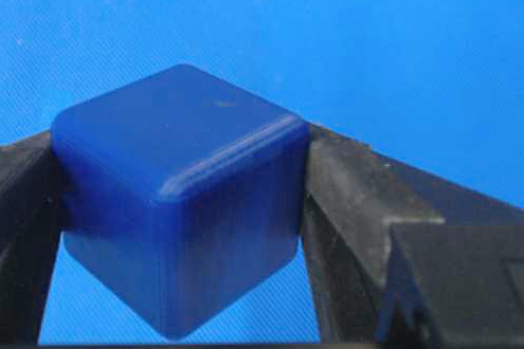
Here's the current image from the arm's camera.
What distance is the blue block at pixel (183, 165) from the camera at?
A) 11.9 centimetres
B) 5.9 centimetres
A)
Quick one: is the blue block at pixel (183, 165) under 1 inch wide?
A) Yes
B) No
B)
